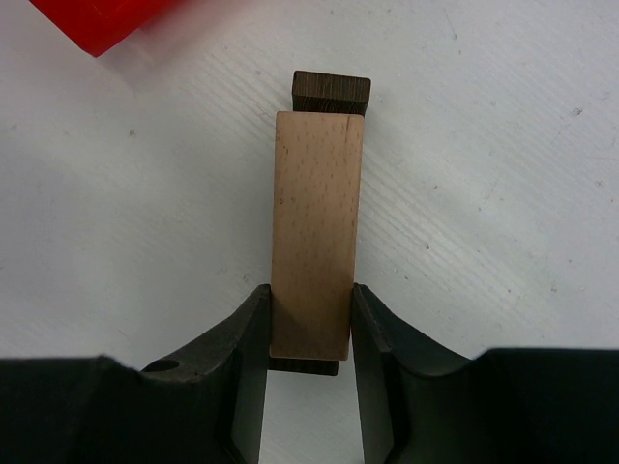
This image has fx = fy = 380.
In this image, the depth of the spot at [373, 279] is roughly eighteen centimetres.
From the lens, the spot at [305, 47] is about seventeen centimetres away.
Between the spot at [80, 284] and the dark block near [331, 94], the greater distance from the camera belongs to the spot at [80, 284].
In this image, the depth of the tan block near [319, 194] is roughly fourteen centimetres.
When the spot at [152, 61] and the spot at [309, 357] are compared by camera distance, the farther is the spot at [152, 61].
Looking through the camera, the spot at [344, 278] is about fourteen centimetres away.
